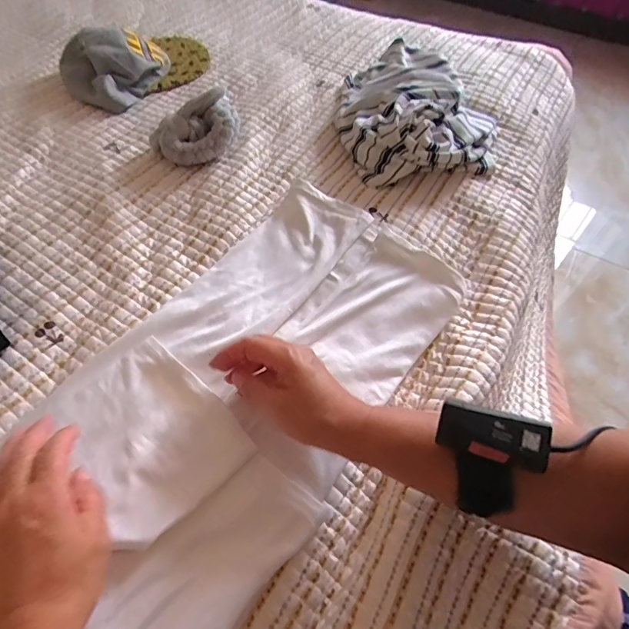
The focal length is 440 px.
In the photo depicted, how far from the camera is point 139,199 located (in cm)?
59.8

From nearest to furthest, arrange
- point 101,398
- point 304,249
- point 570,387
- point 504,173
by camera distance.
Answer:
point 101,398, point 304,249, point 504,173, point 570,387

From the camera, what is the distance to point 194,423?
38.5cm

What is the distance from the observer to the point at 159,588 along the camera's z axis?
0.313m

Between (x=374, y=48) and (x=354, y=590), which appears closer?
(x=354, y=590)

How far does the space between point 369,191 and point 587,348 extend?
0.781 metres

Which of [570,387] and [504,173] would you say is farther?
[570,387]

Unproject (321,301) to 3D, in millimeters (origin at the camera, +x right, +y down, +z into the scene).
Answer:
(7, -15, 485)

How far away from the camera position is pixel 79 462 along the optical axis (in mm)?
367

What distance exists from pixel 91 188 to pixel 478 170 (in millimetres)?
541

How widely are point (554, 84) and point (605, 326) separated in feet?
1.987

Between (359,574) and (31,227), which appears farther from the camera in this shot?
(31,227)

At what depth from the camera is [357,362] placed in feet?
1.462

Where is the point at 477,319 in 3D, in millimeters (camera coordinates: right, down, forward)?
(185, 6, 502)

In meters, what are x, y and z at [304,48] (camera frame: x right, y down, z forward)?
(-0.020, -0.514, 0.850)

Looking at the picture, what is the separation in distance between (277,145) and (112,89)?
11.32 inches

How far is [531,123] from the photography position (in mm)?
708

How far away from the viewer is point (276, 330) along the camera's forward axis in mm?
453

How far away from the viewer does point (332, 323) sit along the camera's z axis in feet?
1.530

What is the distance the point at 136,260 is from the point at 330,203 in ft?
0.814

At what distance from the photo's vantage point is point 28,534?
260mm

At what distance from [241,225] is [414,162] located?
243 millimetres

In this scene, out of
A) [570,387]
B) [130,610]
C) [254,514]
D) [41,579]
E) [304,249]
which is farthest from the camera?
[570,387]
